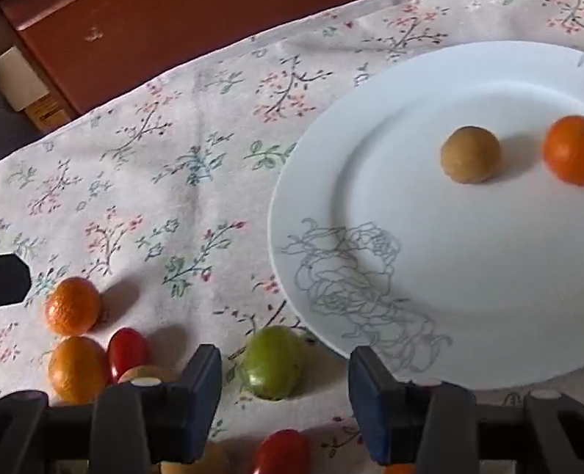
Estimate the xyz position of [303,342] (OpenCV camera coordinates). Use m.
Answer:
(0.005, 0.046, 0.237)

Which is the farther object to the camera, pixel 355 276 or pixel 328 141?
pixel 328 141

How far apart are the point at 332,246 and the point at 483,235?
2.72 inches

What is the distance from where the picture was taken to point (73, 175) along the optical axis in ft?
1.336

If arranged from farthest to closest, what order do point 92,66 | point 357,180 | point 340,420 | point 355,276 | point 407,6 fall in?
point 92,66 → point 407,6 → point 357,180 → point 355,276 → point 340,420

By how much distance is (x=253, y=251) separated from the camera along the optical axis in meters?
0.284

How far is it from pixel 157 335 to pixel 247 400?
6.7 cm

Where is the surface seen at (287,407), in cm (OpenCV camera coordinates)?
(-0.2, 7.0, 21.8)

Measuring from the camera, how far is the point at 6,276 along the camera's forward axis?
0.598 feet

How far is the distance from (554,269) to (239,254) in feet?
0.515

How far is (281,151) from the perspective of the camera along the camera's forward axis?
12.73 inches

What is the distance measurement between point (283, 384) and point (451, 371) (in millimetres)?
67

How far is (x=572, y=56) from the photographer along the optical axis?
0.855 feet

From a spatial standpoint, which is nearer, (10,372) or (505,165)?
(505,165)

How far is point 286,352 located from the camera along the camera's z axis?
21.7 cm

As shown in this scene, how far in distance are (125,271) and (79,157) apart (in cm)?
15.7

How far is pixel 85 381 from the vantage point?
0.246 metres

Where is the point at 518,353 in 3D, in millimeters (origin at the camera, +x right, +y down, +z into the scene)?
(82, 42, 184)

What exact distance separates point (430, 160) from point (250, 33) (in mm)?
205

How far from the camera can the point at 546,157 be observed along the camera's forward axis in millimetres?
224

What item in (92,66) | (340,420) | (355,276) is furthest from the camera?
(92,66)

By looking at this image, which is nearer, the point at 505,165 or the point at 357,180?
the point at 505,165

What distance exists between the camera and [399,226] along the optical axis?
251 mm
